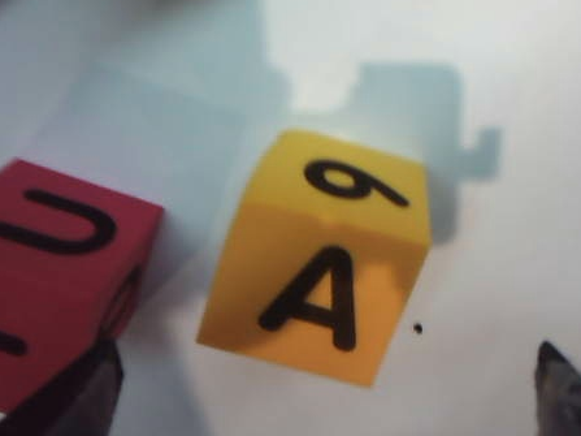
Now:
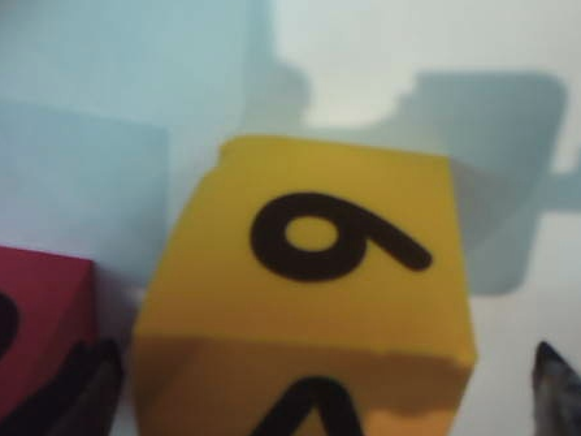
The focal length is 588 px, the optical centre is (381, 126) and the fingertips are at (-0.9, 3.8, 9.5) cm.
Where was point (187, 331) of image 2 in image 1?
[273, 202]
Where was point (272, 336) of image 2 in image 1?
[317, 216]
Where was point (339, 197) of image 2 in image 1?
[354, 166]
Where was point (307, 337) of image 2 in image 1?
[337, 221]
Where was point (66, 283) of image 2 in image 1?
[145, 217]
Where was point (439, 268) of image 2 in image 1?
[413, 208]
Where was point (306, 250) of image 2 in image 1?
[336, 185]
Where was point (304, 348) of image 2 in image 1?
[333, 226]
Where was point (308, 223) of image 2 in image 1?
[337, 173]
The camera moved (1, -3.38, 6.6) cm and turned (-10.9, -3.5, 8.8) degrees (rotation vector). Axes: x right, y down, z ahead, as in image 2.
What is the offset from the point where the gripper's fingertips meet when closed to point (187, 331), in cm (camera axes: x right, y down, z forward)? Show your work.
In image 1: (273, 202)
Lens distortion: small
Without the rotation = (273, 202) rotated by (10.9, 3.5, -8.8) degrees = (315, 103)
Disparity in y = 103 - 331 = -228 px
Pixels from centre = 103 - 126 = -23 px
Depth = (focal length * move down - pixels from centre * move ahead) / disparity = (588 * (-3.38) - (-23) * 6.6) / (-228) = (-1987.44 - (-151.8)) / (-228) = -1835.64 / (-228) = 8.1 cm
Right of the camera = (x - centre x) * depth / focal length = (187 - 381) * 8.1 / 588 = -2.7 cm
Down from the camera = (y - centre y) * depth / focal length = (331 - 126) * 8.1 / 588 = 2.8 cm
Offset = (right, down, depth) - fingertips = (-2.7, 2.8, 8.1) - (-0.9, 3.8, 9.5) = (-1.8, -1.0, -1.4) cm
Is that point where the fingertips would close? maybe
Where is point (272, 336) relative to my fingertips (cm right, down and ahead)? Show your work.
In image 1: (317, 216)
Lens distortion: small
Without the rotation = (317, 216) rotated by (10.9, 3.5, -8.8) degrees = (359, 110)
Disparity in y = 110 - 336 = -226 px
Pixels from centre = 110 - 126 = -16 px
Depth = (focal length * move down - pixels from centre * move ahead) / disparity = (588 * (-3.38) - (-16) * 6.6) / (-226) = (-1987.44 - (-105.6)) / (-226) = -1881.84 / (-226) = 8.3 cm
Right of the camera = (x - centre x) * depth / focal length = (272 - 381) * 8.3 / 588 = -1.5 cm
Down from the camera = (y - centre y) * depth / focal length = (336 - 126) * 8.3 / 588 = 3.0 cm
Offset = (right, down, depth) - fingertips = (-1.5, 3.0, 8.3) - (-0.9, 3.8, 9.5) = (-0.6, -0.8, -1.2) cm
Is that point where the fingertips would close? maybe
